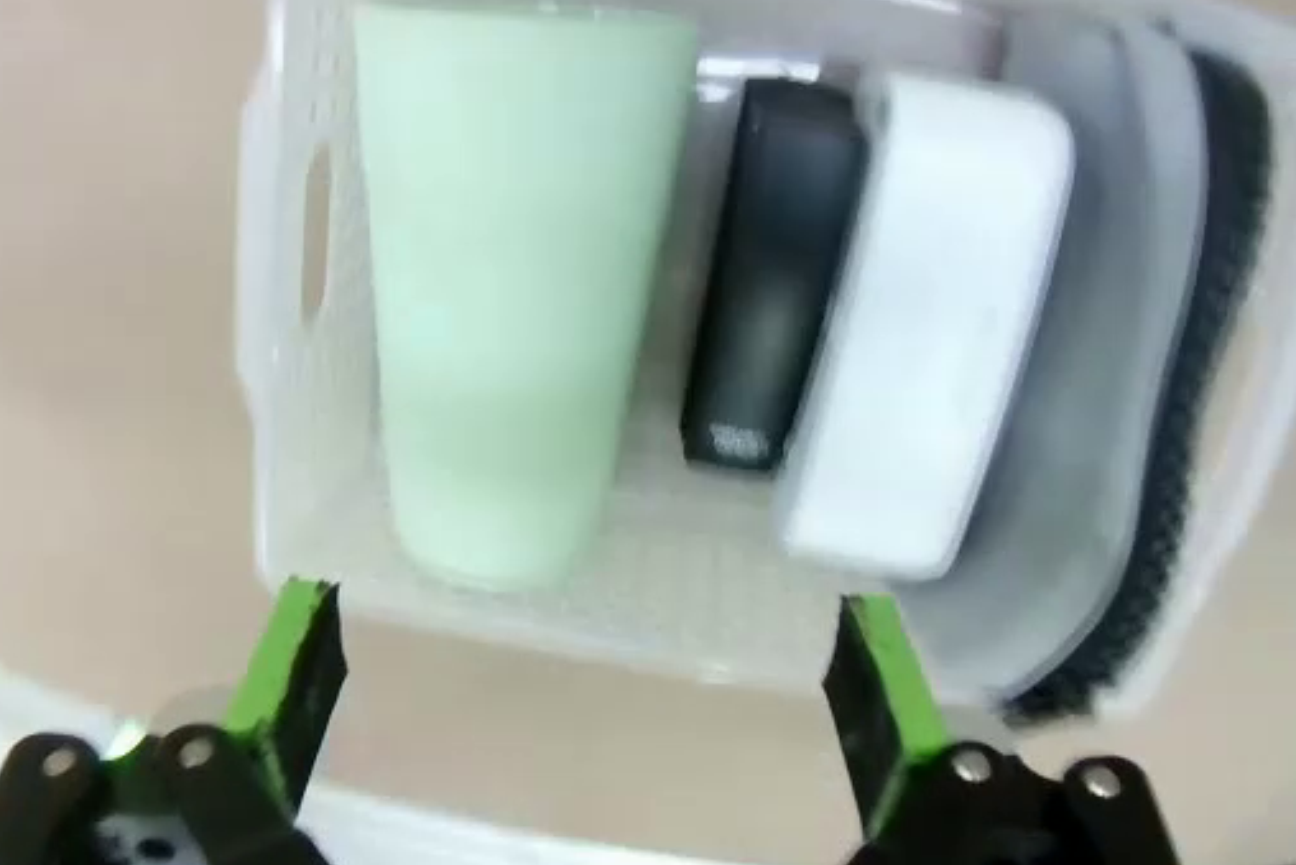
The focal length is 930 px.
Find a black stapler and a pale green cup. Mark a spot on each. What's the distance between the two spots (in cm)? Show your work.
Black stapler: pixel (776, 279), depth ≈ 22.8 cm
Pale green cup: pixel (511, 279), depth ≈ 19.8 cm
Difference across the image ≈ 6.7 cm
Depth difference = 22.8 − 19.8 = 3.0 cm
Distance = √(difference across the image² + depth difference²) = √(6.7² + 3.0²) = 7.3 cm
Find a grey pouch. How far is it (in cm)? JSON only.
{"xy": [1105, 310], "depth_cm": 19.9}
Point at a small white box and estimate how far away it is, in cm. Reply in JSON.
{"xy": [937, 320], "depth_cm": 21.4}
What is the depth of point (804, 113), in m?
0.216
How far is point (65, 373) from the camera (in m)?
0.367
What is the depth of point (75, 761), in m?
0.088
